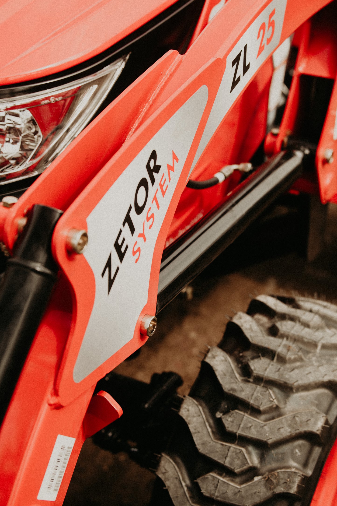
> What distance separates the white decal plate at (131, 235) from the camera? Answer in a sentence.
The white decal plate at (131, 235) sits 96.2 cm from the camera.
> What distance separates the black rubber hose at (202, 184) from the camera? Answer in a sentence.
The black rubber hose at (202, 184) sits 123.7 cm from the camera.
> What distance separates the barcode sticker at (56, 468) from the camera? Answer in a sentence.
The barcode sticker at (56, 468) sits 94.1 cm from the camera.
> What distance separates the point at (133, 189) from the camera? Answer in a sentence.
The point at (133, 189) sits 94.8 cm from the camera.
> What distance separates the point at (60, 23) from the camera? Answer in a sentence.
The point at (60, 23) sits 114.5 cm from the camera.
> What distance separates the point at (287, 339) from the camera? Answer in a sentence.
The point at (287, 339) sits 123.0 cm from the camera.
